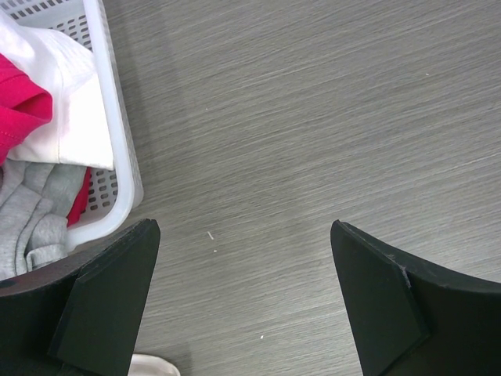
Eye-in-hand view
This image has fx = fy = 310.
Query: To set a cup down as far from the white basket located at (113, 211) as possible, which side of the image should it go on, left or right?
1) right 2) left
Result: 1
Query: Would the part of the white basket located at (113, 211) survive a crop that discards the left half of the image?
1) no 2) yes
Result: 1
